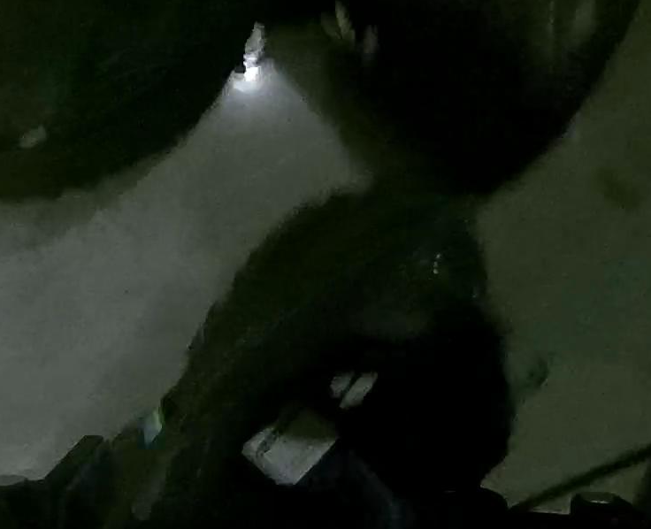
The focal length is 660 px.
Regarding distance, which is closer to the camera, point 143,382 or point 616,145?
point 143,382

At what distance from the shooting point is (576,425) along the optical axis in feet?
0.89

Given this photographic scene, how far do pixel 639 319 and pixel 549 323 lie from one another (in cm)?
5.0

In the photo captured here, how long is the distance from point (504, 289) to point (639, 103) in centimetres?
12.3

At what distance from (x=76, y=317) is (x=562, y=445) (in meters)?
0.21

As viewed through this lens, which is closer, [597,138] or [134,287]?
[134,287]

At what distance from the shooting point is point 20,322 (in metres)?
0.23

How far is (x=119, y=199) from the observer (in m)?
0.24

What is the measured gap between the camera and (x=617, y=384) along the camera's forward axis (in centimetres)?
27.6

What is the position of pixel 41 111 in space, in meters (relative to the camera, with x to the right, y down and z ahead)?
(-0.080, -0.045, 0.173)

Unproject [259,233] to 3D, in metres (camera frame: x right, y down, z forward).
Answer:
(-0.025, -0.012, 0.249)

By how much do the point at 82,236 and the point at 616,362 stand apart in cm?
23.3

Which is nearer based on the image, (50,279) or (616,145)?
(50,279)

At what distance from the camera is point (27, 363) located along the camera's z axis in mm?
224

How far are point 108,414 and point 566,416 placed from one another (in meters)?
0.19

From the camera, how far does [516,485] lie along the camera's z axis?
264 millimetres

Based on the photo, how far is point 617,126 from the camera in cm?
28.8

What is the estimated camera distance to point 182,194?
0.800 ft

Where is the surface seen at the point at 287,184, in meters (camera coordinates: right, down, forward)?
(-0.015, -0.031, 0.253)

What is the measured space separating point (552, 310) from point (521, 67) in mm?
110

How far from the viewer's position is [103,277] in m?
0.23
